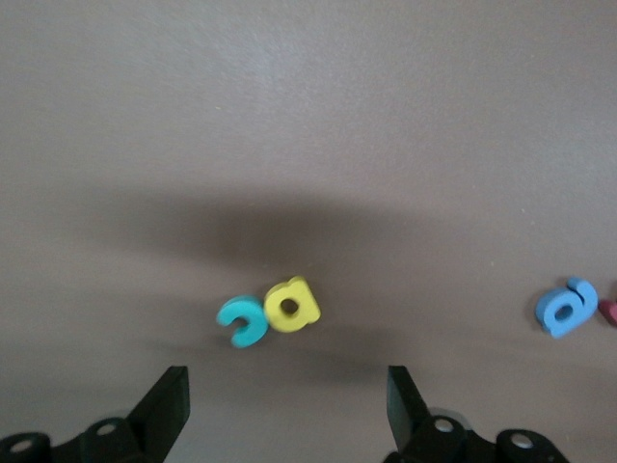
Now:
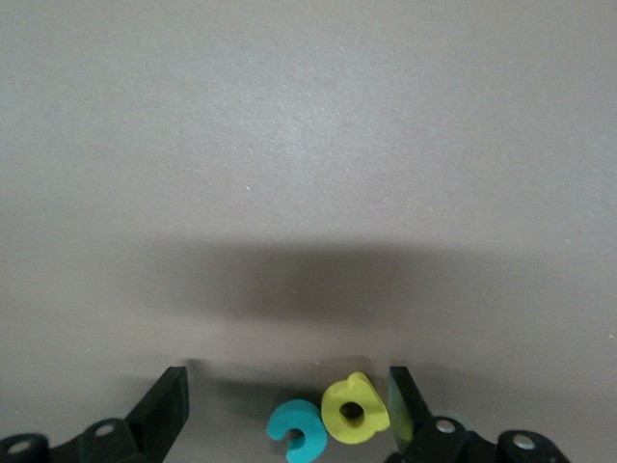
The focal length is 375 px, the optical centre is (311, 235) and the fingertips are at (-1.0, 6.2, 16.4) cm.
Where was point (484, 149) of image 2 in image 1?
[421, 103]
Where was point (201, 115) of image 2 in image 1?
[180, 33]
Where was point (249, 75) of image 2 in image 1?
[227, 2]
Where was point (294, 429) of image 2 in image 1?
[241, 318]
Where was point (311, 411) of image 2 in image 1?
[256, 304]
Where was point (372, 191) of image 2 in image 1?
[326, 126]
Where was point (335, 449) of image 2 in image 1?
[273, 336]
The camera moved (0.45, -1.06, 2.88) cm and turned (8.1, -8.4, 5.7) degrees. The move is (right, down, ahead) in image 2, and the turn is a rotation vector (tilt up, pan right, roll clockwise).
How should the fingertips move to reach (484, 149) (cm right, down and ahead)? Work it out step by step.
Match in image 1: (421, 103)
Lens distortion: small
Without the rotation = (421, 103) rotated by (-8.1, 8.4, -5.7) degrees = (466, 142)
Parallax in x = 466 - 484 = -18 px
Pixels from centre = 466 - 311 = 155 px
Depth = (focal length × move right - pixels from centre × move ahead) / parallax = (375 × 0.45 - 155 × 2.88) / (-18) = (168.75 - 446.4) / (-18) = -277.65 / (-18) = 15.4 cm
Right of the camera = (x - centre x) × depth / focal length = (484 - 311) × 15.4 / 375 = 7.1 cm
Down from the camera = (y - centre y) × depth / focal length = (149 - 235) × 15.4 / 375 = -3.5 cm
Offset = (right, down, depth) - fingertips = (7.1, -3.5, 15.4) - (-1.0, 6.2, 16.4) = (8.1, -9.7, -1.0) cm
Between the fingers? no
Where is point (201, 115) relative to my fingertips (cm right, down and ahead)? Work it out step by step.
Match in image 1: (180, 33)
Lens distortion: small
Without the rotation = (180, 33) rotated by (-8.1, 8.4, -5.7) degrees = (230, 113)
Parallax in x = 230 - 201 = 29 px
Pixels from centre = 230 - 311 = -81 px
Depth = (focal length × move right - pixels from centre × move ahead) / parallax = (375 × 0.45 - (-81) × 2.88) / 29 = (168.75 - (-233.28)) / 29 = 402.03 / 29 = 13.9 cm
Right of the camera = (x - centre x) × depth / focal length = (201 - 311) × 13.9 / 375 = -4.1 cm
Down from the camera = (y - centre y) × depth / focal length = (115 - 235) × 13.9 / 375 = -4.4 cm
Offset = (right, down, depth) - fingertips = (-4.1, -4.4, 13.9) - (-1.0, 6.2, 16.4) = (-3.1, -10.6, -2.5) cm
Between the fingers? no
